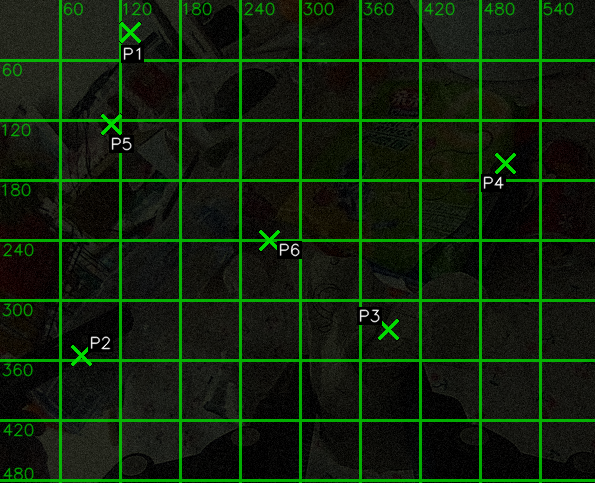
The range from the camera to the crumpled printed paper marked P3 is 10.4 centimeters.
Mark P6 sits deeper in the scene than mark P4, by 20.6 centimeters.
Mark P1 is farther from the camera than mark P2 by 71.7 centimeters.
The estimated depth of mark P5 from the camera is 87.2 centimeters.
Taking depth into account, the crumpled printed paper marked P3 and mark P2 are 19.6 centimeters apart.
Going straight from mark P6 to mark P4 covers 27.3 centimeters.
